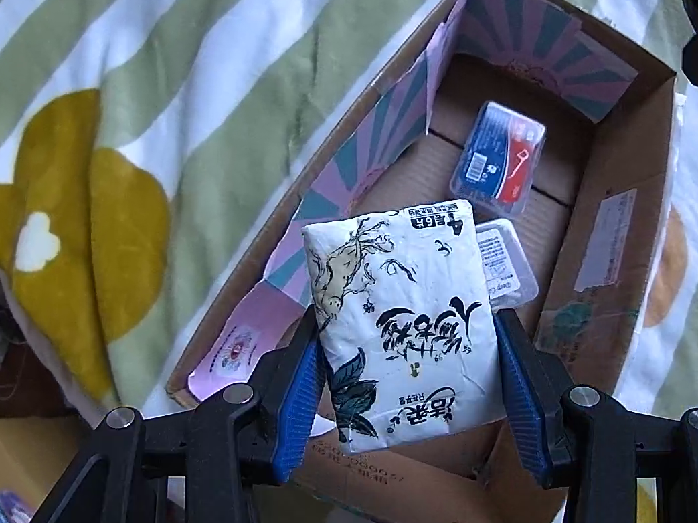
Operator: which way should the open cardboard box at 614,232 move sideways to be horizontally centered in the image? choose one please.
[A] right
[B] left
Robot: [B] left
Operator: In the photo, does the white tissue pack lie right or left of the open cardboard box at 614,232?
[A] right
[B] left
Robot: [B] left
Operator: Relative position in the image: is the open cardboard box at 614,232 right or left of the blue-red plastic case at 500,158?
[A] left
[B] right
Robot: [B] right
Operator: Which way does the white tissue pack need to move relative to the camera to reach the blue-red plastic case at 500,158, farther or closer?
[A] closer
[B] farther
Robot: [B] farther
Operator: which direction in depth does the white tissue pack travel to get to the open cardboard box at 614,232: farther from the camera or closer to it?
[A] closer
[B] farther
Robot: [B] farther
